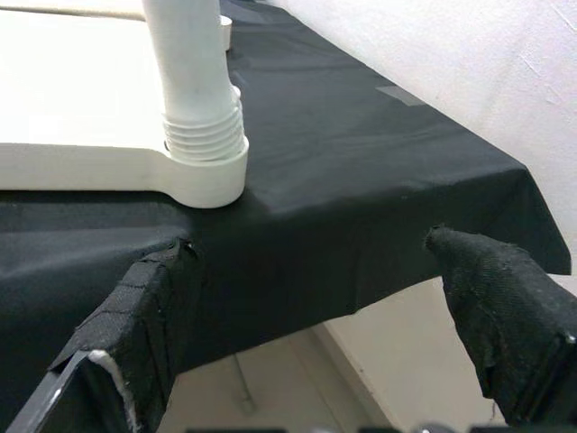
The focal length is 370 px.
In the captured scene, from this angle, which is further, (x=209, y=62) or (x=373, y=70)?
(x=373, y=70)

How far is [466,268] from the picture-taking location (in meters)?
0.09

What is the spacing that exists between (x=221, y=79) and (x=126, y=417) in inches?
7.82

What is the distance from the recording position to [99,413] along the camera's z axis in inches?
2.52

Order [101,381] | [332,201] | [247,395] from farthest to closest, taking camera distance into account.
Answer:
[247,395] > [332,201] > [101,381]

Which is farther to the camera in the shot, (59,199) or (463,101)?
(463,101)

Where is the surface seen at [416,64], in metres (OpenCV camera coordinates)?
(0.176, -0.213, 0.508)

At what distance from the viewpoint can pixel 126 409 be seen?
6.6 cm

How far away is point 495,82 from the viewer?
412mm

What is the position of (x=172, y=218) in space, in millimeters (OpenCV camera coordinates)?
(-83, 1, 258)

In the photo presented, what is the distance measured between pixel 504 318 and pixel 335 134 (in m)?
0.33

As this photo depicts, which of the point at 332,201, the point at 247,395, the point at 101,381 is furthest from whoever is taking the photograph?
the point at 247,395

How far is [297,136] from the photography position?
375 millimetres

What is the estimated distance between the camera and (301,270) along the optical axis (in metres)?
0.30

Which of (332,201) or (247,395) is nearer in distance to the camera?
(332,201)

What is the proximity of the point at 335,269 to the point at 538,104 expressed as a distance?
278 mm

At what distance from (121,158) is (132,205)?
3.5 centimetres

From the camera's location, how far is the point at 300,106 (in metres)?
0.44

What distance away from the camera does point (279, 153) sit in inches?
13.59

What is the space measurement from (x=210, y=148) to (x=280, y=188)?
3.21 inches

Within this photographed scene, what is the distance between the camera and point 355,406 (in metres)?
0.83

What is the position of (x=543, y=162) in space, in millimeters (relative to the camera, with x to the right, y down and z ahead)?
(267, -57, 383)

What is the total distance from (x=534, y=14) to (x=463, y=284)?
40.8 centimetres
